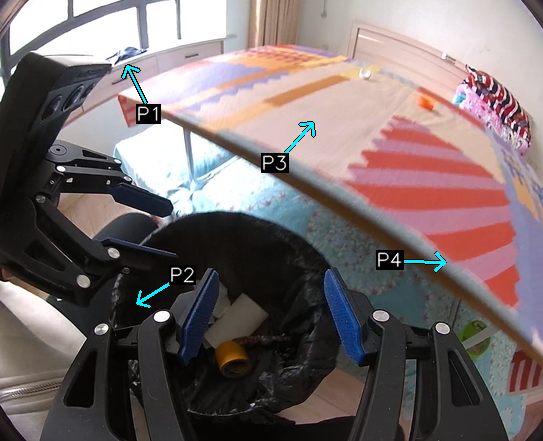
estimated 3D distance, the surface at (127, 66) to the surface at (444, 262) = 157.9 centimetres
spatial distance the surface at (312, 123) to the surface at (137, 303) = 28.5 centimetres
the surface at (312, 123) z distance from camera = 18.5 centimetres
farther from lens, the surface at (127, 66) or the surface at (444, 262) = the surface at (127, 66)
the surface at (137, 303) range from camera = 22.5 centimetres
